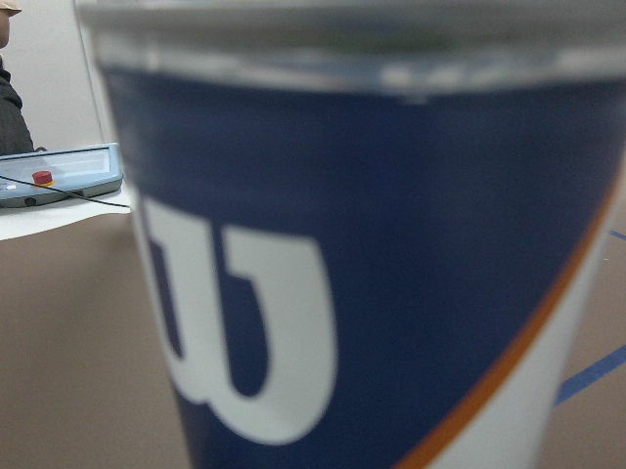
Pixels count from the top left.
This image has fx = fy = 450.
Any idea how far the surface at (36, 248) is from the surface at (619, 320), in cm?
They're about 51.8 cm apart.
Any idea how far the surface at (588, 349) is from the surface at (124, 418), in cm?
They're about 31.2 cm apart.
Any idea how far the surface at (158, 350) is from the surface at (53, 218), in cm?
They're about 52.8 cm apart.
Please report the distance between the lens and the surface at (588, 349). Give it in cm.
32.0 cm or so.
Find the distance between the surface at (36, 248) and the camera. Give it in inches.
The depth is 17.4 in.
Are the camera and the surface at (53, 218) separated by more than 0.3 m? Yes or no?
Yes.
